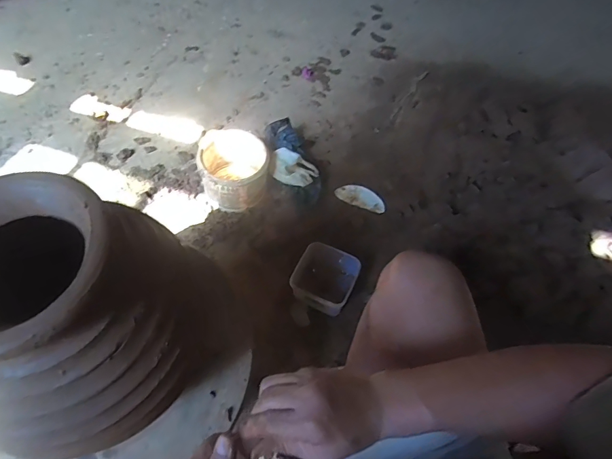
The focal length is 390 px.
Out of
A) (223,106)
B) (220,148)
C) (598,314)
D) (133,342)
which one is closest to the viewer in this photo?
(133,342)

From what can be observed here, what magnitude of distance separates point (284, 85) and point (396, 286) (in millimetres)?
943

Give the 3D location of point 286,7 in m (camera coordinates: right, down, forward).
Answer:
(-0.078, -0.865, 1.487)

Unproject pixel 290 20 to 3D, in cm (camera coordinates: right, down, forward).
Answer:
(-6.4, -79.5, 145.3)

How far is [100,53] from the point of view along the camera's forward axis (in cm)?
129.8

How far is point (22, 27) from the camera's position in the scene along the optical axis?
1.308 metres

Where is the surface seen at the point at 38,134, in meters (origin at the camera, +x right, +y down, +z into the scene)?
(-0.805, -0.285, 1.089)

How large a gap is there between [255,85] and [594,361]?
117.6 cm

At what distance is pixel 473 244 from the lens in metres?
0.932

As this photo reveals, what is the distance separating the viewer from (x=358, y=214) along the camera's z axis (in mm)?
1005

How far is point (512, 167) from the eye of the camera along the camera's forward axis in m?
0.965

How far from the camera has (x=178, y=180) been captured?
1046mm

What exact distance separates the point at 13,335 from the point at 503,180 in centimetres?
99.2

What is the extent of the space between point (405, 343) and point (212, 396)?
0.926 ft

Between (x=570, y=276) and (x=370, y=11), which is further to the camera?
(x=370, y=11)

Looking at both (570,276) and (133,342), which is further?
(570,276)

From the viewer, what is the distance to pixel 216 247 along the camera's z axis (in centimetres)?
94.6

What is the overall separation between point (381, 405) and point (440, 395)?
2.28 inches

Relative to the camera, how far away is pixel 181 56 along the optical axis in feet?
4.330

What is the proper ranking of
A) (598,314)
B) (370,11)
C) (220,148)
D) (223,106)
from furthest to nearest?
(370,11), (223,106), (220,148), (598,314)

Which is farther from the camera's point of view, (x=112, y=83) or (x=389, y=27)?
(x=389, y=27)

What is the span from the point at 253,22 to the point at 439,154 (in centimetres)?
87.2

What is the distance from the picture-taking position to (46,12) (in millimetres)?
1361
